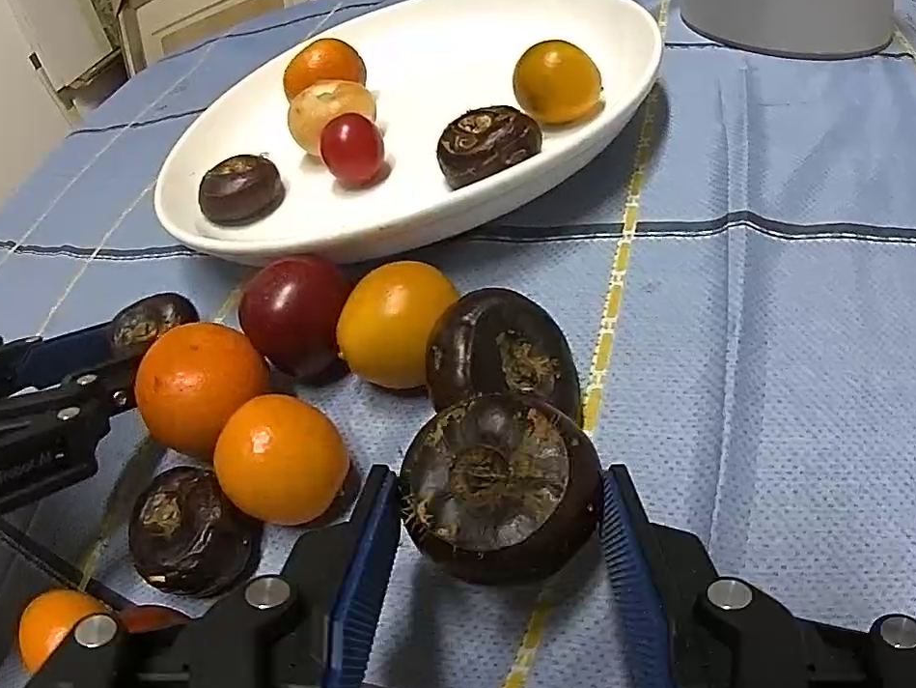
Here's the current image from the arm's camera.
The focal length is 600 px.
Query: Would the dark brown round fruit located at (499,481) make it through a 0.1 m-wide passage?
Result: yes
